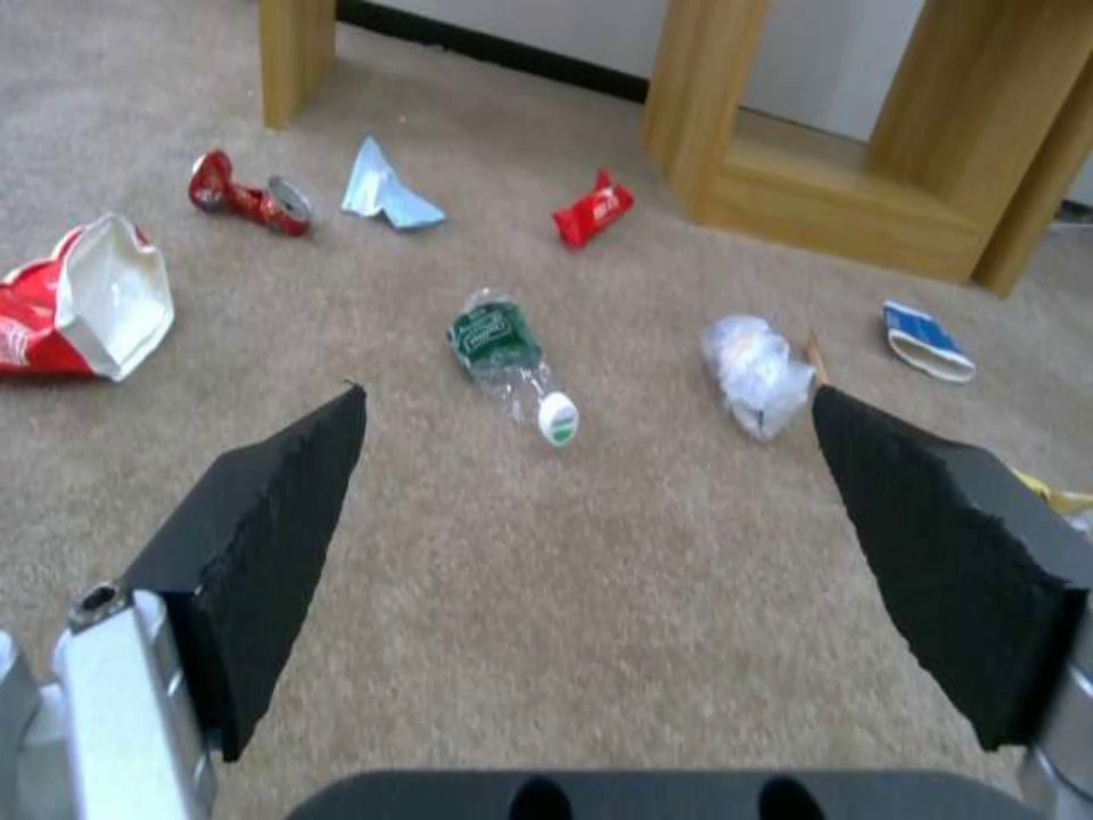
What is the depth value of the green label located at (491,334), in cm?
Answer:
I'd estimate 50.8 cm.
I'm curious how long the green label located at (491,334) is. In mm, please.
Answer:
I'd say 80 mm.
